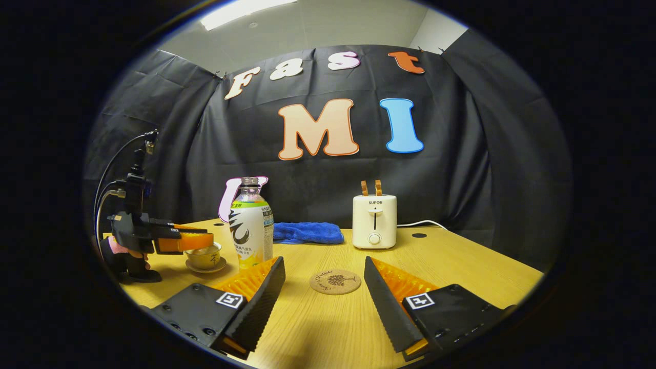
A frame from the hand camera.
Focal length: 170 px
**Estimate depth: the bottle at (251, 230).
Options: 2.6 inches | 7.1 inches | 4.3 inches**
7.1 inches

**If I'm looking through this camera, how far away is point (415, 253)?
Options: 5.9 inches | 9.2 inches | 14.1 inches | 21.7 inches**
14.1 inches

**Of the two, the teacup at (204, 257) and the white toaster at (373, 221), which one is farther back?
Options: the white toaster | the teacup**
the white toaster

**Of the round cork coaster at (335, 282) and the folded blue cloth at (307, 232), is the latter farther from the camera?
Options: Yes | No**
Yes

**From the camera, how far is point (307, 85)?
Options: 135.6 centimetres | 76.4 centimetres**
76.4 centimetres

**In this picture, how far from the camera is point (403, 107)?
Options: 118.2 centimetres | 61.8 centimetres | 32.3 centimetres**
61.8 centimetres

